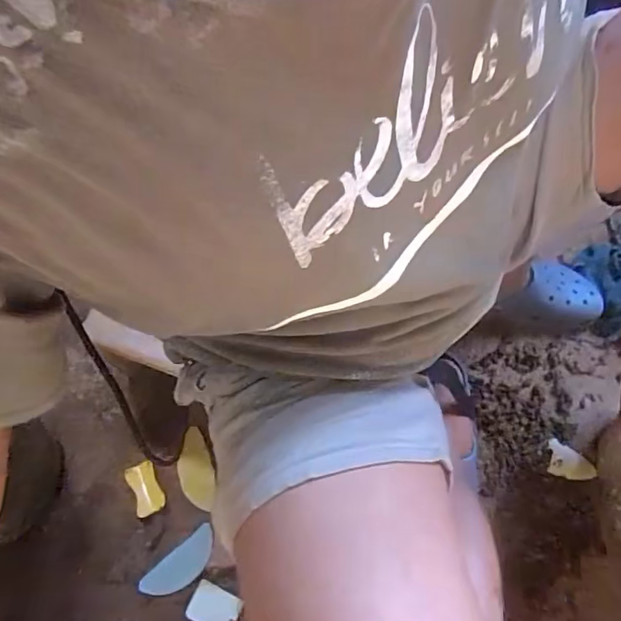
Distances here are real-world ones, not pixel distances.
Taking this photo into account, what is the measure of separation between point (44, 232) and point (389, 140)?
149mm

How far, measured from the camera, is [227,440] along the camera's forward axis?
17.22 inches

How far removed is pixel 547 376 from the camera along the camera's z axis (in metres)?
0.776

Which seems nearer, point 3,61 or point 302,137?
point 3,61

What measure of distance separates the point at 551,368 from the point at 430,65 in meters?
0.678

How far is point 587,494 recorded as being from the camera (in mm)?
697

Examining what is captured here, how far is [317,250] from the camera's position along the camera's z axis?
0.253 m

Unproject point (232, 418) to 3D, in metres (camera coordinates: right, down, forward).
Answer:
(-0.069, 0.095, 0.450)

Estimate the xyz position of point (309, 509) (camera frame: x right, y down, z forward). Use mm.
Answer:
(0, 134, 340)

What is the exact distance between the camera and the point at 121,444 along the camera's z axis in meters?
0.775

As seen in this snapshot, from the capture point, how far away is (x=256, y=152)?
20.0 centimetres

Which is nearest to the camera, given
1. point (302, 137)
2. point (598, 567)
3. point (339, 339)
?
point (302, 137)

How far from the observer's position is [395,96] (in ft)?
0.698

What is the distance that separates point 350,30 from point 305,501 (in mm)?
284

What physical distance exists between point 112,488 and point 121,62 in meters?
0.716

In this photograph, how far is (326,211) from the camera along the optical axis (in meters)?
0.236

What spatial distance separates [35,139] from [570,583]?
2.537 feet

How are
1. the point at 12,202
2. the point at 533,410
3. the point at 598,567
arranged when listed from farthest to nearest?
the point at 533,410, the point at 598,567, the point at 12,202

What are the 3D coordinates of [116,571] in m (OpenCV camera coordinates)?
(-0.263, 0.355, 0.694)

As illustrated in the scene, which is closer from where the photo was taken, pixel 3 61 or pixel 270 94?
pixel 3 61

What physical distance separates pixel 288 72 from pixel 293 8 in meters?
0.022

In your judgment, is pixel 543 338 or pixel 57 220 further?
pixel 543 338

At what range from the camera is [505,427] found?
746 mm
